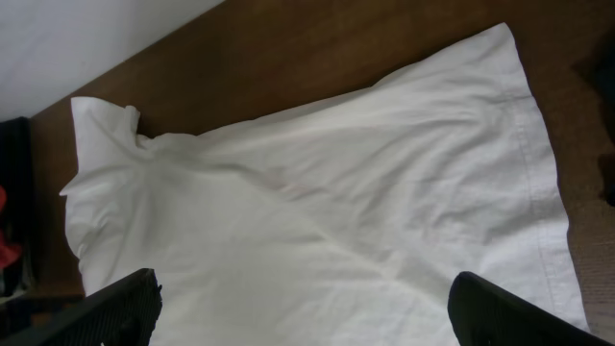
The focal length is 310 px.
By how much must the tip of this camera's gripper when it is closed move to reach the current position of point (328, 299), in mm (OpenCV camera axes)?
(24, 97, 228)

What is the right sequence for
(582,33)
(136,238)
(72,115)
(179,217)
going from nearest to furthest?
(582,33)
(179,217)
(136,238)
(72,115)

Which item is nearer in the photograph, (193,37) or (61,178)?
(193,37)

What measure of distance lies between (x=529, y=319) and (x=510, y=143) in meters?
0.244

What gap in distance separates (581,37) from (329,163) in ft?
0.768

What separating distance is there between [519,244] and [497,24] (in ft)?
0.627

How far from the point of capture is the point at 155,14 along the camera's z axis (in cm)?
38.6

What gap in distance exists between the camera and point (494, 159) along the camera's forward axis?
10.57 inches

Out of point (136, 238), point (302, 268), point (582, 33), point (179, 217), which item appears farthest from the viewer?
point (136, 238)

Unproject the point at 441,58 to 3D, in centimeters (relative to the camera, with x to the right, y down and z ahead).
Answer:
(12.6, -10.5, 28.6)

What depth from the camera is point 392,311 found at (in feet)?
0.975

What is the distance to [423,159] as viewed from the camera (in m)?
0.291

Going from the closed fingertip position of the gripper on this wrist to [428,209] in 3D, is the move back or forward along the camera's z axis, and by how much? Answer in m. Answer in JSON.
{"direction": "forward", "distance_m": 0.193}

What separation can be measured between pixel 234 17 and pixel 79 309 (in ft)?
1.261

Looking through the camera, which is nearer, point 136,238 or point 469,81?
point 469,81

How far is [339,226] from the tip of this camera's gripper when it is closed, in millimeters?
229

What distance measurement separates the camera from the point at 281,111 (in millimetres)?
351

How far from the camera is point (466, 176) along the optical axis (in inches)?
10.89

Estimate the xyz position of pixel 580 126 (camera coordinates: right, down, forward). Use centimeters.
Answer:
(22.0, -3.6, 24.6)

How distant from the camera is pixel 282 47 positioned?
0.354 m

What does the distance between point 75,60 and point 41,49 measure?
3.8 cm

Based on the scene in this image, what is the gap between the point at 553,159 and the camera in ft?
0.827

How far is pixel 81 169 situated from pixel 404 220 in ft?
1.559

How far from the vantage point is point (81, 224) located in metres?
0.477

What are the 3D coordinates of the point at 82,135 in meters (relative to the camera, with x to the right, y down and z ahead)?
(-0.342, -0.057, 0.475)

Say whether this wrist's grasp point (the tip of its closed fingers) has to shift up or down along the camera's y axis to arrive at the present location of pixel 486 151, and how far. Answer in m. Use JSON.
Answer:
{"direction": "up", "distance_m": 0.053}

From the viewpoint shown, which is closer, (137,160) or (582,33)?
(582,33)
